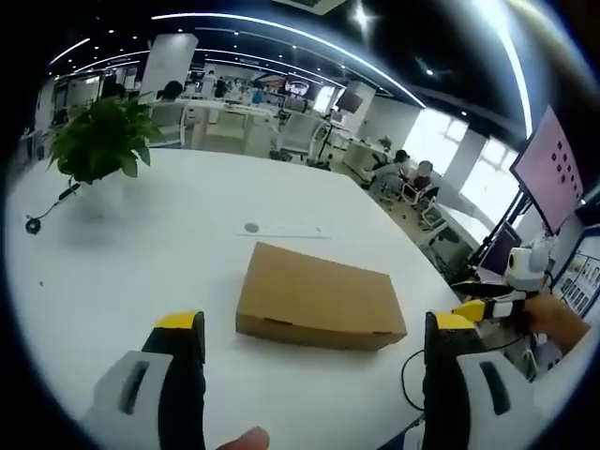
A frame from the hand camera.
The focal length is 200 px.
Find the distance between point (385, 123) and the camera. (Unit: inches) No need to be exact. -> around 221 in
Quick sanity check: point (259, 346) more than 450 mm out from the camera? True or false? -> false
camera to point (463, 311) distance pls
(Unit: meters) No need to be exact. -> around 0.20 m
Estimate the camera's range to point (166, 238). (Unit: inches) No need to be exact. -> around 15 in
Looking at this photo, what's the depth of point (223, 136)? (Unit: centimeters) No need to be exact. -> around 355 cm
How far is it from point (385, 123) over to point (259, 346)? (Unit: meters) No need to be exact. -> around 6.97 m
